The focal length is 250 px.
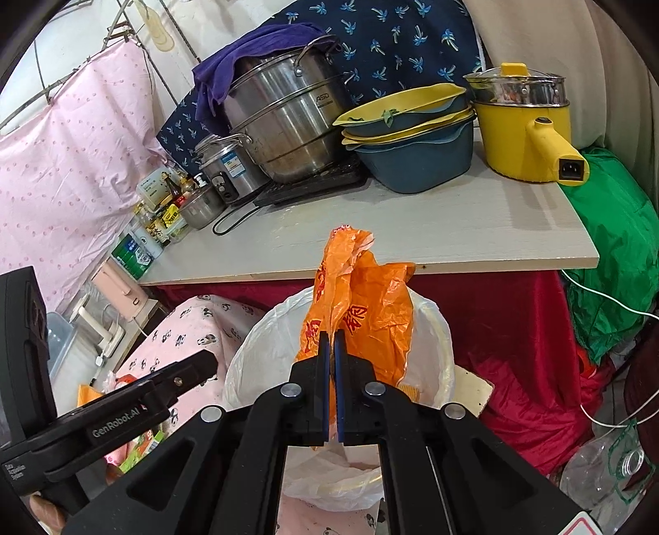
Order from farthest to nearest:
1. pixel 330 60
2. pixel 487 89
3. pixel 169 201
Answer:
pixel 169 201, pixel 330 60, pixel 487 89

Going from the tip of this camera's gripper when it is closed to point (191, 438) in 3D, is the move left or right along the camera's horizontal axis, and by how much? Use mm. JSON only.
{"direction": "left", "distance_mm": 39}

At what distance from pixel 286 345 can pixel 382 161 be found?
30.1cm

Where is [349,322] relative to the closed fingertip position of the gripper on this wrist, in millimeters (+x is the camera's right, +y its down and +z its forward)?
(9, -12, 5)

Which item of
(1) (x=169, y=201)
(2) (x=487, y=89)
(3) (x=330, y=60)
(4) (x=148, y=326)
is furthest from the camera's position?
(1) (x=169, y=201)

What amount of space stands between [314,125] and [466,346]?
60.7 cm

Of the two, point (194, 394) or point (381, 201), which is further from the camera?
point (381, 201)

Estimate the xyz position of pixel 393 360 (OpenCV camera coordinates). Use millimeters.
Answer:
(34, 45, 130)

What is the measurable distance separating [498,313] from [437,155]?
31.4 cm

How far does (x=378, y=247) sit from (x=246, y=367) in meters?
0.228

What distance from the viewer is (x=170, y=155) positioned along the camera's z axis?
3.501 ft

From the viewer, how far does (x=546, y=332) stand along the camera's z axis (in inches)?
13.36

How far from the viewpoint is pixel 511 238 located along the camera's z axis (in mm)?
230

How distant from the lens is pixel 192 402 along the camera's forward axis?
29.4cm

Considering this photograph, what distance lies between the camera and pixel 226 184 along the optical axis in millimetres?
707

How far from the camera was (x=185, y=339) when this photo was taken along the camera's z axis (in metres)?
0.406

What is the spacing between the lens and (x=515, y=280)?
0.333m

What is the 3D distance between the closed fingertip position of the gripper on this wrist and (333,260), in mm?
47

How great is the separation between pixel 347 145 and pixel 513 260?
30.9cm

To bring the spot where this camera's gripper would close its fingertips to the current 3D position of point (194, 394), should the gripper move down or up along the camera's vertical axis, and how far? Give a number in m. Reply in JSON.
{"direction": "down", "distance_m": 0.134}

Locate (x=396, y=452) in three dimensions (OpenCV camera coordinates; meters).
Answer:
(0.016, 0.042, 0.049)

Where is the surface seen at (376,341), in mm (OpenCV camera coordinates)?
(24, 35, 132)

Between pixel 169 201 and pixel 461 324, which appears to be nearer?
pixel 461 324

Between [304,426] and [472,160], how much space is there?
19.45 inches

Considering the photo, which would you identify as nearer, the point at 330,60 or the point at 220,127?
the point at 330,60

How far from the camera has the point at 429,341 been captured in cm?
23.2

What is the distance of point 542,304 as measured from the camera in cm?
32.0
